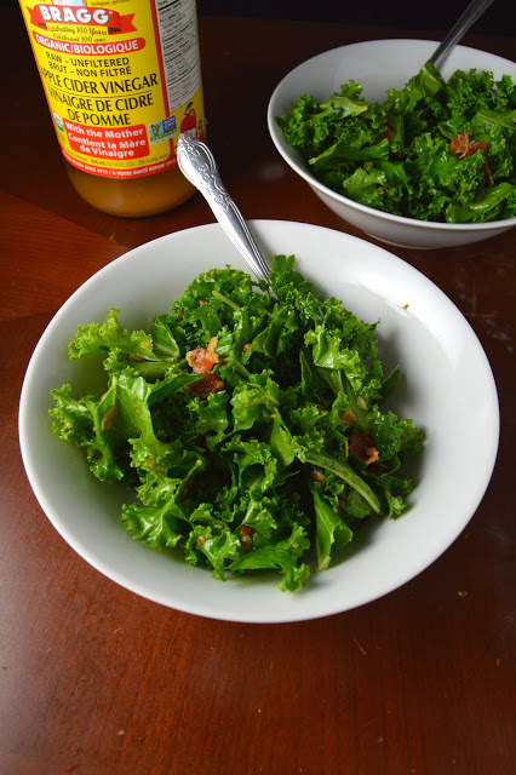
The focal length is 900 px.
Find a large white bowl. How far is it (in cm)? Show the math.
Position in the image: (423, 399)
Edge pixels: (19, 438), (496, 406)
Size in pixels = √((496 − 19)² + (438 − 406)²) = 478 px
True size ≈ 19.2 cm
Depth = focal length × true size / size in pixels = 900 × 19.2 / 478 = 36.2 cm
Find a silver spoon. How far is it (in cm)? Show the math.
Position in the image: (218, 199)
Edge pixels: (179, 135), (268, 283)
Size in pixels = √((268 − 179)² + (283 − 135)²) = 173 px
True size ≈ 8.3 cm
Depth = focal length × true size / size in pixels = 900 × 8.3 / 173 = 43.2 cm
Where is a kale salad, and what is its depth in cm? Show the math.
Position in the image: (246, 423)
Edge pixels: (72, 357), (410, 477)
Size in pixels = √((410 − 72)² + (477 − 357)²) = 359 px
True size ≈ 14.1 cm
Depth = focal length × true size / size in pixels = 900 × 14.1 / 359 = 35.3 cm
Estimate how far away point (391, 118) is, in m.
0.495
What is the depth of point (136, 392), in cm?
34.4
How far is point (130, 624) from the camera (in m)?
0.356
